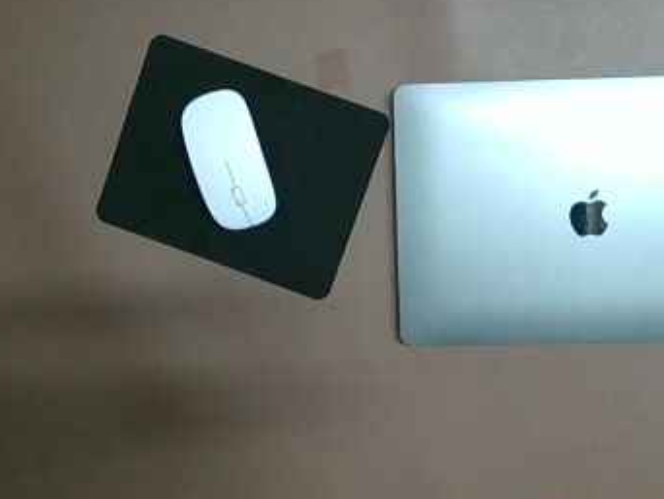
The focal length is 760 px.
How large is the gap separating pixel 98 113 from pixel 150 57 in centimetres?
6.4

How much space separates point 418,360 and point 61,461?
325mm

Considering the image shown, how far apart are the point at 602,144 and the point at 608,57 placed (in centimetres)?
6.9

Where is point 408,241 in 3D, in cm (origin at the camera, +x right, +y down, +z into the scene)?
(6.3, -0.6, 60.9)

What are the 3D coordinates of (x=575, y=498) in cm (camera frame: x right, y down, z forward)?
(20.5, 20.9, 62.4)

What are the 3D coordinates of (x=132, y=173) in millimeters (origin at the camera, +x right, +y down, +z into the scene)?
(-165, -63, 631)

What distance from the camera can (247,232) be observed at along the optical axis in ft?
2.057

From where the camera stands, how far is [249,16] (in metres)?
0.606

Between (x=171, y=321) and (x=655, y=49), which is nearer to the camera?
(x=655, y=49)

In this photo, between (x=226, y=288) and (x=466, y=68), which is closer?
(x=466, y=68)

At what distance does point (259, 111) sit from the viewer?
2.015ft

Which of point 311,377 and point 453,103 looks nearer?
point 453,103

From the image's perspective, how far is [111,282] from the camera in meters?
0.644

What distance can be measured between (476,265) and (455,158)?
0.288 feet

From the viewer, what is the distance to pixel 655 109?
578 millimetres

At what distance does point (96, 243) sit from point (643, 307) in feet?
1.491

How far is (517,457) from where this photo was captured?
2.052ft

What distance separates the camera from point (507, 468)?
62.7 centimetres

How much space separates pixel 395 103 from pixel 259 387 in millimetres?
262

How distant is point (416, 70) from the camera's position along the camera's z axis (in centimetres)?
59.8

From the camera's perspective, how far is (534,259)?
60.0 centimetres
